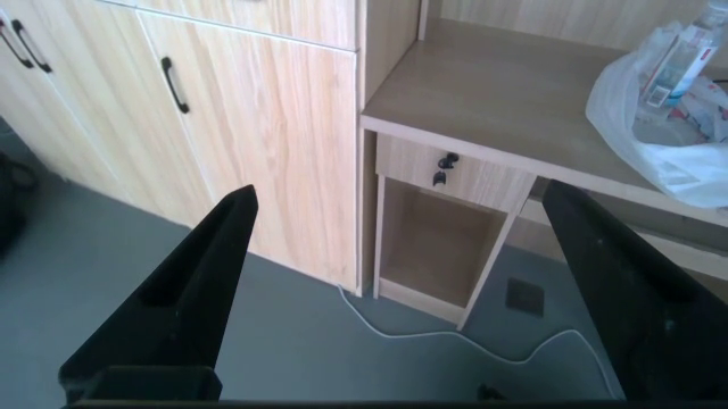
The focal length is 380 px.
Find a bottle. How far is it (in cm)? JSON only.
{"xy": [696, 43], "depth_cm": 49.5}
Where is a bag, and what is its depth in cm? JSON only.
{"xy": [686, 169], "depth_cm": 43.1}
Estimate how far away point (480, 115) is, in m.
0.588
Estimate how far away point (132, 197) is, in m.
1.063
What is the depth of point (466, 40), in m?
0.740
